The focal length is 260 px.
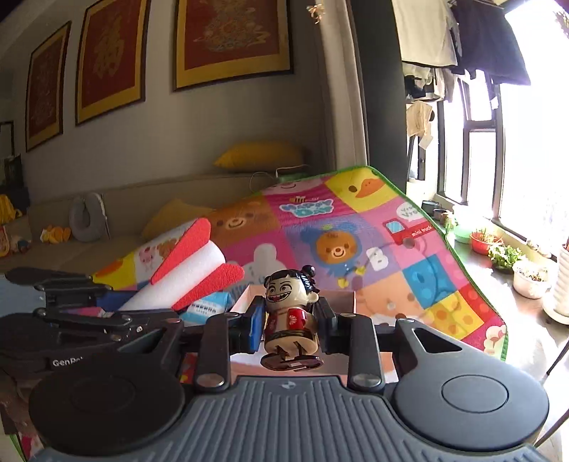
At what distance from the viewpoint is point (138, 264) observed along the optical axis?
60.0cm

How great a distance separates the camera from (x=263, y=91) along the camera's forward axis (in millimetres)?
1231

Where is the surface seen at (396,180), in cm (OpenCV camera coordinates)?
(45.3, -25.1, 103.2)

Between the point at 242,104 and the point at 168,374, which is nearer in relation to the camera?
the point at 168,374

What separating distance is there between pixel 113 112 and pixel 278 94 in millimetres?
1089

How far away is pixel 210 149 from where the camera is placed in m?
1.340

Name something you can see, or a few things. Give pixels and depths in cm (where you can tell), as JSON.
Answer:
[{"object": "small grinning doll figurine", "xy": [290, 313], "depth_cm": 11.7}, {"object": "colourful cartoon play mat", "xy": [356, 242], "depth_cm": 55.1}, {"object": "rocket", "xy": [192, 270]}, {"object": "blue-white packet", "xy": [208, 306], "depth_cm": 44.2}, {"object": "pink box", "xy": [249, 297]}]

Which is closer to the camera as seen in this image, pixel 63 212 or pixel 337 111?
pixel 337 111

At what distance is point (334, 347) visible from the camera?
0.314ft

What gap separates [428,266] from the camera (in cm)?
51.2

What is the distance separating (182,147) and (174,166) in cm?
12.0

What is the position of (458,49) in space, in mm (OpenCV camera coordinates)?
(1139, -1281, 1155)

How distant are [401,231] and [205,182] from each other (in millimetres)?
950

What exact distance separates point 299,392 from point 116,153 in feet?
5.989

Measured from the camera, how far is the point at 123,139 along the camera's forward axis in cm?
134.8

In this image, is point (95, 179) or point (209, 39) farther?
point (95, 179)

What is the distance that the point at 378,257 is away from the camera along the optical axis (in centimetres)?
52.9

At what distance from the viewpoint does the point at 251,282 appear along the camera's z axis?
1.797ft
